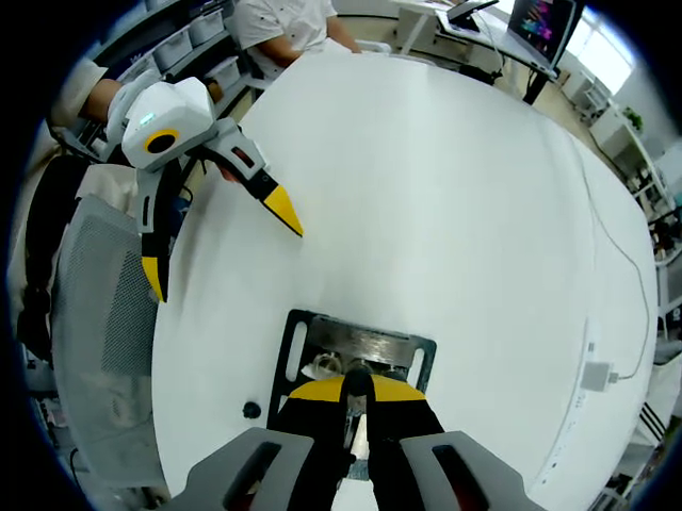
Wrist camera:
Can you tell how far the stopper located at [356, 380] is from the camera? 11.8 centimeters
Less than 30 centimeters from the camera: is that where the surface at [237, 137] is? yes
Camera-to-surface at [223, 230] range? 22.1 centimeters
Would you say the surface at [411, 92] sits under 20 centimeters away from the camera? no
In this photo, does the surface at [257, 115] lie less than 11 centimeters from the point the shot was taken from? no
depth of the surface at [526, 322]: 19.3 centimeters
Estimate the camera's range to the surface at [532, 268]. 20.5 centimeters
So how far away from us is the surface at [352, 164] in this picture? 23.5 centimeters
